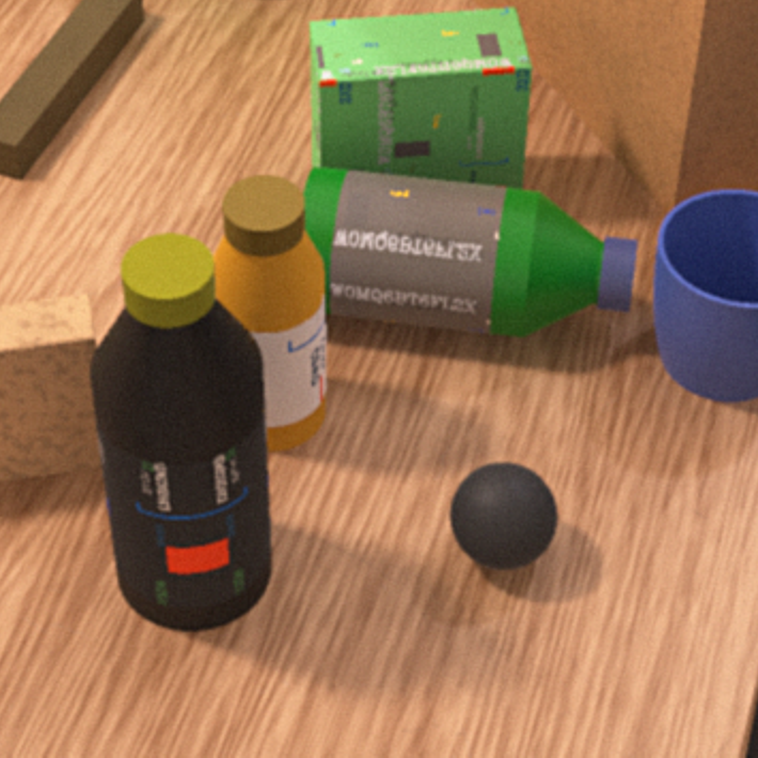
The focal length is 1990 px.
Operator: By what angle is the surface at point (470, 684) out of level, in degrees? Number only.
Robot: 0
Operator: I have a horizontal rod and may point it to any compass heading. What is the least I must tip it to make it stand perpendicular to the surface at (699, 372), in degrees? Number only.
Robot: 11
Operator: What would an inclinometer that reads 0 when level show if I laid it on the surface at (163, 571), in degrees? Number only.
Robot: 90
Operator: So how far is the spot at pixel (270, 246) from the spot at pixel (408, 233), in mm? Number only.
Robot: 94
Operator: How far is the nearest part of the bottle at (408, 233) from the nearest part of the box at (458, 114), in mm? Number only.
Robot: 5
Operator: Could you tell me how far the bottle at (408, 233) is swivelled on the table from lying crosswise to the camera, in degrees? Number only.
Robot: 9
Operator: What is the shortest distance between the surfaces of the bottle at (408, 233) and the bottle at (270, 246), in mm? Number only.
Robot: 17
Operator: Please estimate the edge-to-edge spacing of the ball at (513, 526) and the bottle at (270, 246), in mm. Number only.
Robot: 70
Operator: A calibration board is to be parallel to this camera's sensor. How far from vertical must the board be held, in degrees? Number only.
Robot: 48
